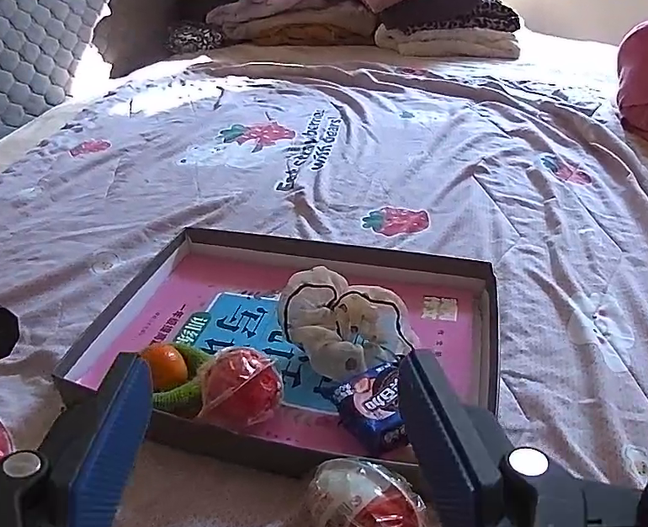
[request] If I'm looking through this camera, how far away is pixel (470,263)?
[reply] ~0.452 meters
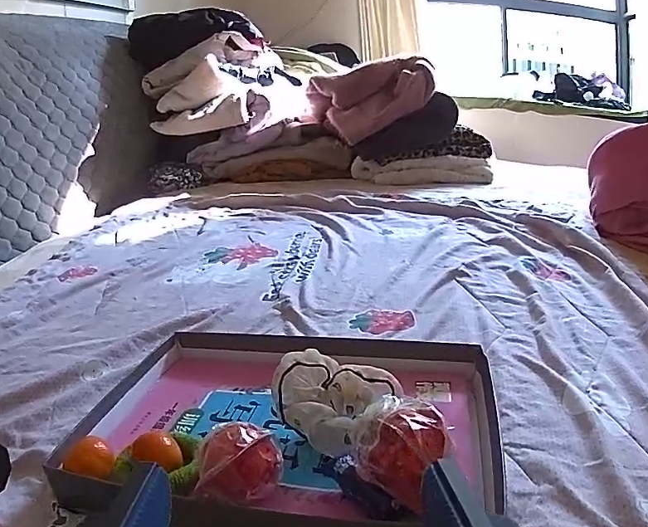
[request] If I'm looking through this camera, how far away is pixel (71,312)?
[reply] ~0.616 meters
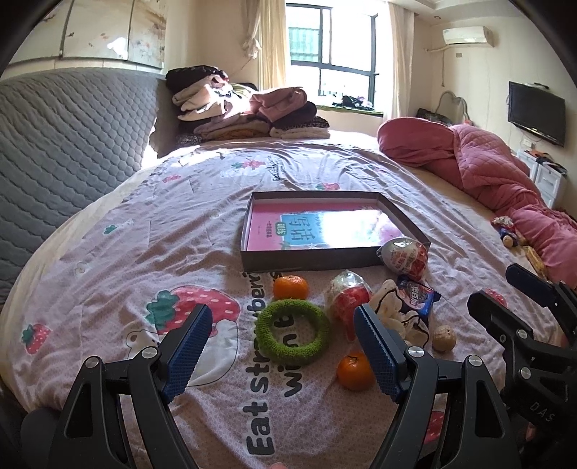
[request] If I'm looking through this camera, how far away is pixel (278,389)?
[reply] ~0.176 meters
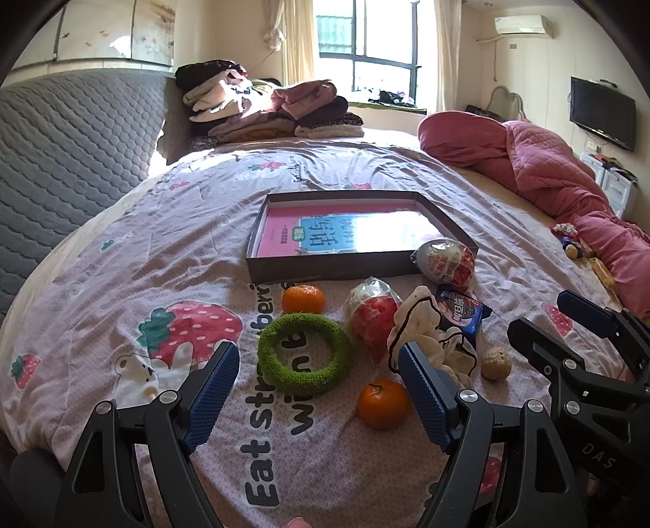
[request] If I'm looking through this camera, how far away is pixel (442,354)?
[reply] ~0.146 meters
